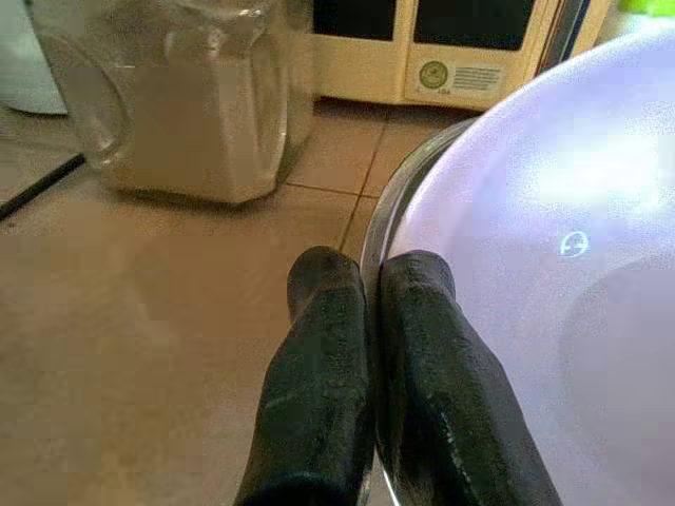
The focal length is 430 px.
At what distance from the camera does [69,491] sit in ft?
0.453

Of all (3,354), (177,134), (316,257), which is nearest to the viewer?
(316,257)

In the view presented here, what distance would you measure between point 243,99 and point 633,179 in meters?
0.161

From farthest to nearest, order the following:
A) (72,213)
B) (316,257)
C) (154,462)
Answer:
(72,213)
(154,462)
(316,257)

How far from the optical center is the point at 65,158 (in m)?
0.298

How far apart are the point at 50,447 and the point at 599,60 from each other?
0.207 meters

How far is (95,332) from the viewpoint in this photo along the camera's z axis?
7.30 inches

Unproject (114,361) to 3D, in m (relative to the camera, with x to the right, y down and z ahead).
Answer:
(-0.093, 0.044, 0.175)

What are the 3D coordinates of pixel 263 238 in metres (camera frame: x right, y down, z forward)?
(-0.042, -0.008, 0.234)

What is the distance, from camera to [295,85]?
0.789ft

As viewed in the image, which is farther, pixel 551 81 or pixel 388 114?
pixel 388 114

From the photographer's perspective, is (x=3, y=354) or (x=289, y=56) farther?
(x=289, y=56)

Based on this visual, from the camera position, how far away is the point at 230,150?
212 mm

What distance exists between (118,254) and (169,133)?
7.0 centimetres

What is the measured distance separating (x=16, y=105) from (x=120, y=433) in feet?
0.979

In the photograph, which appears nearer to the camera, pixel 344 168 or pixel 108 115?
pixel 108 115

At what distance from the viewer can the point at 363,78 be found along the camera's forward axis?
12.25 inches

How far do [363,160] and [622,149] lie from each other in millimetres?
192

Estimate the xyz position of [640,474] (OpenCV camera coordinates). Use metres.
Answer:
(0.076, 0.056, 0.107)

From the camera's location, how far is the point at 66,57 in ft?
0.637

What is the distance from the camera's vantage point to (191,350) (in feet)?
0.587

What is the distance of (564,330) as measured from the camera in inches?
4.81

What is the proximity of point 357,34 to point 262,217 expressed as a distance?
0.491ft
